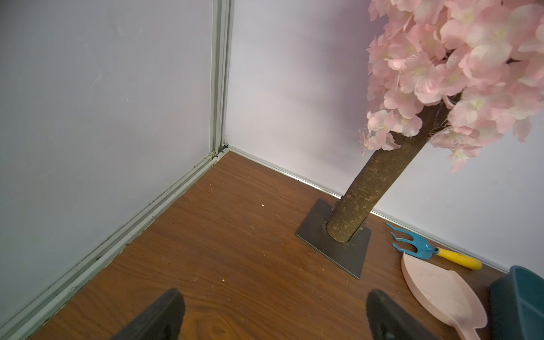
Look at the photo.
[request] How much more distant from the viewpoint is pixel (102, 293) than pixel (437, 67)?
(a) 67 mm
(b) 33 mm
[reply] a
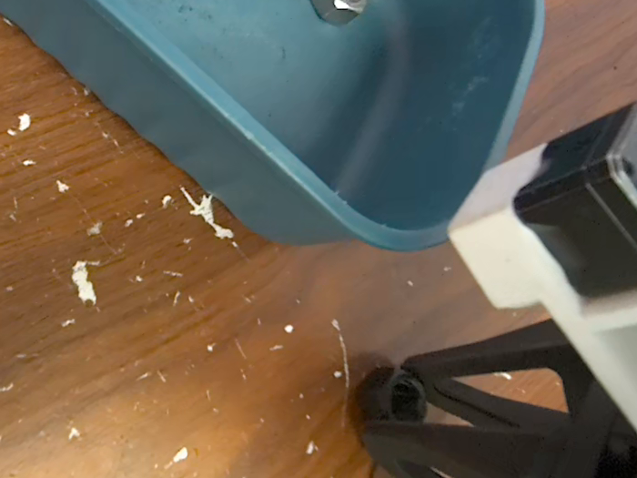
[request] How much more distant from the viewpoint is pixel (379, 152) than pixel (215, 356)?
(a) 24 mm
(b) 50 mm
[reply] b
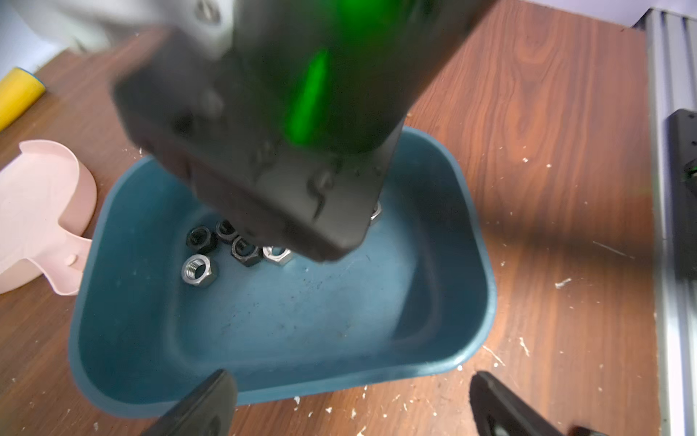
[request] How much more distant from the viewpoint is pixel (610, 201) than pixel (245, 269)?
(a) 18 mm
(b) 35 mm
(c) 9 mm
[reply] b
